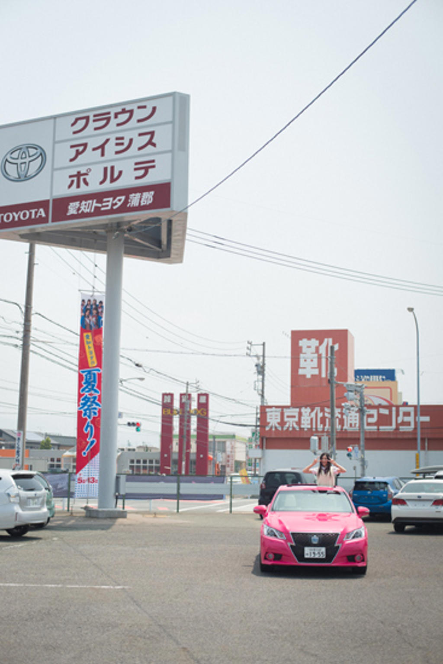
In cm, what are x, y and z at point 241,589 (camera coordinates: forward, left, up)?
(923, -27, -342)

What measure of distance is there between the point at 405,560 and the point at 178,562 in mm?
4098

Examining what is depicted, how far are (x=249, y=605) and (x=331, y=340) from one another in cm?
5398

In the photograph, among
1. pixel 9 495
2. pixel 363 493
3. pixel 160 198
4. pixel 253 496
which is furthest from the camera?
pixel 253 496

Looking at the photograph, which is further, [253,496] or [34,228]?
[253,496]

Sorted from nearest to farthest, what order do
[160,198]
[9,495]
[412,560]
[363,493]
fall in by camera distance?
[412,560] → [9,495] → [160,198] → [363,493]

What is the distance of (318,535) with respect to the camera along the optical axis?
33.4 ft

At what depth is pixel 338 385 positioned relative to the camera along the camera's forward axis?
58219 mm

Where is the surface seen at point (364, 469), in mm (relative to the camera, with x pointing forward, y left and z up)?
(41750, -8592, -8280)

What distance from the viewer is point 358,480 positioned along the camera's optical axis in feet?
82.7

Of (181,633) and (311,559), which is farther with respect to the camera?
(311,559)

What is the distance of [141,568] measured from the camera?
11070mm

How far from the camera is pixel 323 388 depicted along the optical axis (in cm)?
6028

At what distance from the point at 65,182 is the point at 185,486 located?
12963 millimetres

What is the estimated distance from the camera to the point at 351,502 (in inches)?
458

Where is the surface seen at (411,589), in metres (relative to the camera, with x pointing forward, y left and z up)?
(9.43, -2.58, -3.49)

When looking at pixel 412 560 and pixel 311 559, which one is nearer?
pixel 311 559

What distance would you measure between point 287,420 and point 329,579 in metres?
45.0

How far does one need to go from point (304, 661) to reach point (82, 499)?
102 feet

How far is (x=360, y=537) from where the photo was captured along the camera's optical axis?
10383 millimetres

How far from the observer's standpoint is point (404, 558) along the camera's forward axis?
505 inches

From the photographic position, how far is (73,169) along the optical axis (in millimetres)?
22125

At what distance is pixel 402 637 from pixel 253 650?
62.5 inches
